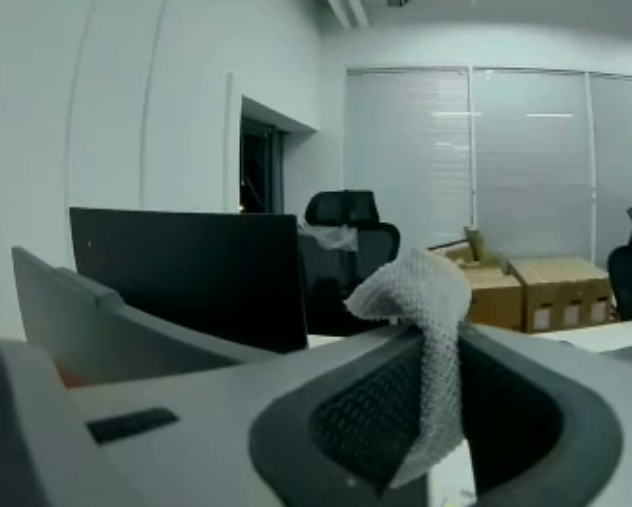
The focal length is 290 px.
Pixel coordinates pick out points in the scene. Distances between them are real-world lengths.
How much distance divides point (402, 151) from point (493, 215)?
1027 millimetres

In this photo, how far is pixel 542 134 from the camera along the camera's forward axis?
1895mm

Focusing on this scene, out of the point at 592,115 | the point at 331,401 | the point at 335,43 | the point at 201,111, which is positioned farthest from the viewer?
the point at 335,43

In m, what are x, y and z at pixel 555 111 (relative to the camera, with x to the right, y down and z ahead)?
(2.068, -1.236, 1.787)

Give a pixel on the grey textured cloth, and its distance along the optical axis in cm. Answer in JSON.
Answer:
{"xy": [428, 320], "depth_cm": 9.6}

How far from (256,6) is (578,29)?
291.8 cm

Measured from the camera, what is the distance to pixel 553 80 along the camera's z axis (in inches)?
67.71

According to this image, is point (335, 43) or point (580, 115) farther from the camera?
point (335, 43)

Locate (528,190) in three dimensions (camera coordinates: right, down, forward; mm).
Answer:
(1834, -500, 2067)

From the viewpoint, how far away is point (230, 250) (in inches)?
21.18

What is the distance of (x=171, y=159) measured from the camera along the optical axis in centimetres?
129.1

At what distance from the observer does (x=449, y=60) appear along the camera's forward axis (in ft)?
6.857

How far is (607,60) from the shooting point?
140.8 cm

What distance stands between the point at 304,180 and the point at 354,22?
1648 millimetres

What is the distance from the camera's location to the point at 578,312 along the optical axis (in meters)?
1.572

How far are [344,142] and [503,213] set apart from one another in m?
1.626

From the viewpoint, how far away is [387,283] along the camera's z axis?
0.360 ft
